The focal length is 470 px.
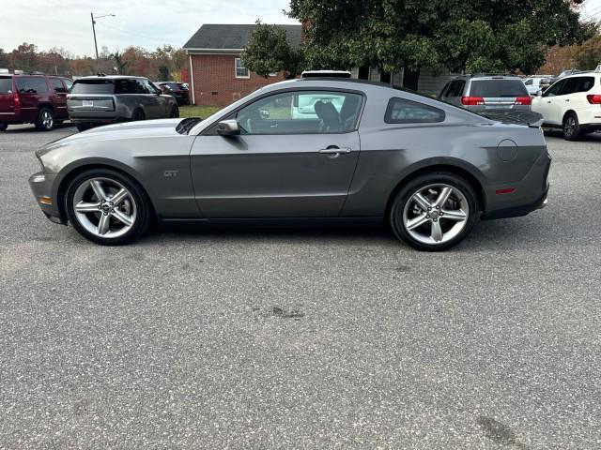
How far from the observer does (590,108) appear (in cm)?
1142

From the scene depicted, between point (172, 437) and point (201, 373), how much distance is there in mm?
470

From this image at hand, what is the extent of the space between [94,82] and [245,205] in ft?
34.8

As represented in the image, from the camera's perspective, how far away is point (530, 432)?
2.13 m

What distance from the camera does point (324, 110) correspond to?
14.0 ft

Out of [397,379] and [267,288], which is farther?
[267,288]

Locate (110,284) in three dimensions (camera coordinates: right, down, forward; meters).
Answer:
(-1.48, 0.46, 3.64)

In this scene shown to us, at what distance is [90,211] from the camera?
4387 mm

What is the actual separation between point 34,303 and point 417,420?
107 inches

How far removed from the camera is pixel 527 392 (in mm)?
2404

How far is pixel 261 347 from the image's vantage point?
281 cm

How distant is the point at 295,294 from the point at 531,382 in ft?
5.39

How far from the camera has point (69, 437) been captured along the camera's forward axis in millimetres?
2107

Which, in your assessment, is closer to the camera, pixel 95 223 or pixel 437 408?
pixel 437 408

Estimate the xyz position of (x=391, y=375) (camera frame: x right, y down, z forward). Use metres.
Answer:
(0.49, 0.82, 2.54)

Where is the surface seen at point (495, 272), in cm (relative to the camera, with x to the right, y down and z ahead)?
(163, 40, 391)

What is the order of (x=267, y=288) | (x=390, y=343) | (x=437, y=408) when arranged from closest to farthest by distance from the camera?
1. (x=437, y=408)
2. (x=390, y=343)
3. (x=267, y=288)

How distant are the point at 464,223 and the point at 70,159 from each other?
364 centimetres

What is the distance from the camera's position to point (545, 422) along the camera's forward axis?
2.19 metres

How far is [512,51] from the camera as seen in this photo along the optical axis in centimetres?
1380

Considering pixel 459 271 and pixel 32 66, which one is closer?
pixel 459 271

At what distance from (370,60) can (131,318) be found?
43.0 feet

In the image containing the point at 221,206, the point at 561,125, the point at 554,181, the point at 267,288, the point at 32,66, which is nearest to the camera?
the point at 267,288
